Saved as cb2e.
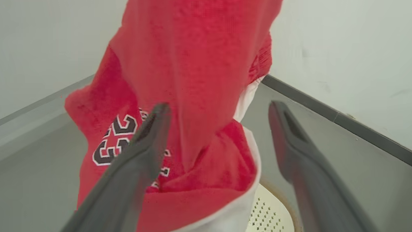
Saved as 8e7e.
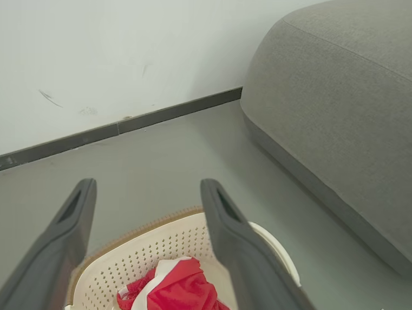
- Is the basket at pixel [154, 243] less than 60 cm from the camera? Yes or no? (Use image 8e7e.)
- yes
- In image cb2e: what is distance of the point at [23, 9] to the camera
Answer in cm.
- 58.5 cm
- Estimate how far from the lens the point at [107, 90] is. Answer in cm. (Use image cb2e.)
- 17.6 cm
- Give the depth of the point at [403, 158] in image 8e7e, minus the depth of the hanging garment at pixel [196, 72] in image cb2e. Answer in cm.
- 32.4 cm
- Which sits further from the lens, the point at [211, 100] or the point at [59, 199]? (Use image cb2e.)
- the point at [59, 199]
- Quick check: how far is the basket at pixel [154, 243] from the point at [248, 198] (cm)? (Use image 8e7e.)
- 31.5 cm
